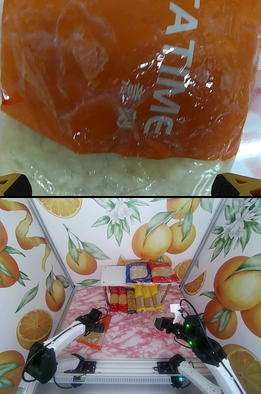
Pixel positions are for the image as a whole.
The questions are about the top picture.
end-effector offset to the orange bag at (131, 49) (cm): right 1.2, up 5.4, forward 3.1
